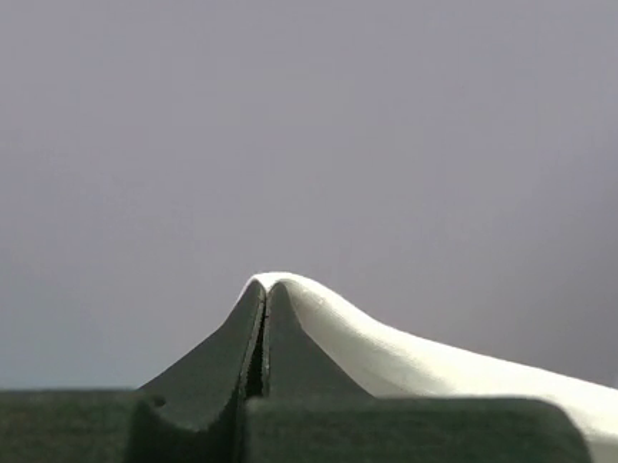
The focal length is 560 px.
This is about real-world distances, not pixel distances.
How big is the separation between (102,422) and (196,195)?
64.2 centimetres

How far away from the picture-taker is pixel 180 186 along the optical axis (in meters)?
0.650

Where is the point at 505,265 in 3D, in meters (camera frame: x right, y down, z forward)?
(0.300, 0.051, 0.867)

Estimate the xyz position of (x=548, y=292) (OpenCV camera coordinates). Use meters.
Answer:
(0.389, 0.099, 0.922)

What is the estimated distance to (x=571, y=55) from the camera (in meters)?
0.758

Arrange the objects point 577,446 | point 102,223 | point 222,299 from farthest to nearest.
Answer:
point 222,299 → point 102,223 → point 577,446

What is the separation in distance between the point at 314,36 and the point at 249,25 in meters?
0.076

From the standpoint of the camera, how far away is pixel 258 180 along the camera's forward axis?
0.681 m

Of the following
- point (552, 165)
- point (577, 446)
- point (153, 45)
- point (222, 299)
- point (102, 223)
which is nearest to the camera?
point (577, 446)

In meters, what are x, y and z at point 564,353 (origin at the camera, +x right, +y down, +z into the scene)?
(0.446, 0.214, 0.993)

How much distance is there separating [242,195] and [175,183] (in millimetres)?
83

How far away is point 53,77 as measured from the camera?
560 mm

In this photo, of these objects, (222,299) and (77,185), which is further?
(222,299)

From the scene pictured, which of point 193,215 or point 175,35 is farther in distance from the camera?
point 193,215

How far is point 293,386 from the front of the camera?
0.264ft

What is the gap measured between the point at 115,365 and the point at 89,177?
0.824ft

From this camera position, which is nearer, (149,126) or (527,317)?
(149,126)

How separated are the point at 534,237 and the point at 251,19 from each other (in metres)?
0.541

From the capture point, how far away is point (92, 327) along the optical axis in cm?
67.9

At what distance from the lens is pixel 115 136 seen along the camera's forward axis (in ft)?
1.980

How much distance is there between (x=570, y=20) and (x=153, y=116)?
0.550m

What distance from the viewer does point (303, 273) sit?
2.468 feet

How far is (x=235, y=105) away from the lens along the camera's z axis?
2.086 feet
